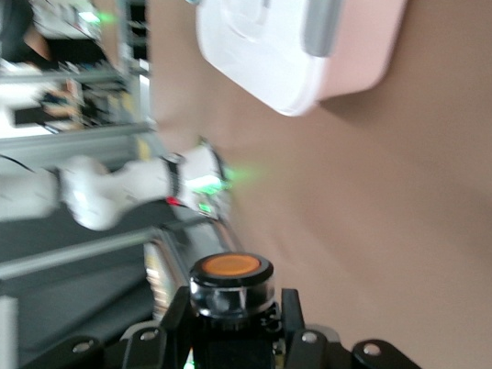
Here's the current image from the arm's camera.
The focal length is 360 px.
Width across the switch, please. In mm, please. Answer in JSON.

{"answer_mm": 32}

